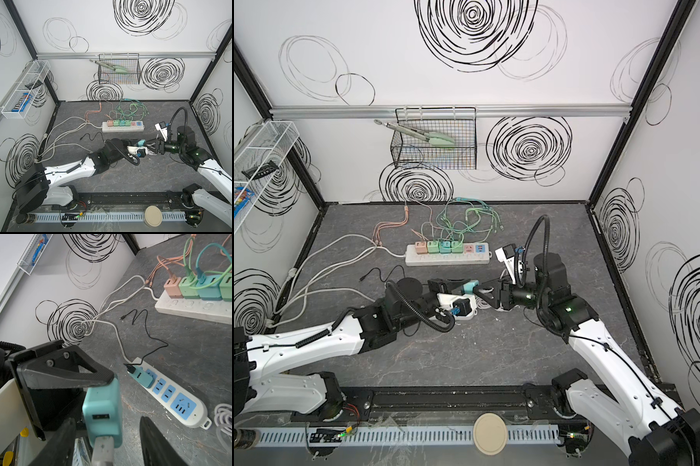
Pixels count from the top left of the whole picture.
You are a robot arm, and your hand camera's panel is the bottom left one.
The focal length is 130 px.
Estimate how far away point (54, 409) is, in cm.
14.8
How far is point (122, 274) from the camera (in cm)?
78.4
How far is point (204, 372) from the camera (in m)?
0.26
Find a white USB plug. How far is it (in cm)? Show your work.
Location: (102, 451)
Endpoints: (93, 451), (114, 451)
Apparent size = 114 − 93 = 21 px
True size ≈ 1.4 cm
Depth = focal length × true size / apparent size = 130 × 1.4 / 21 = 8.7 cm
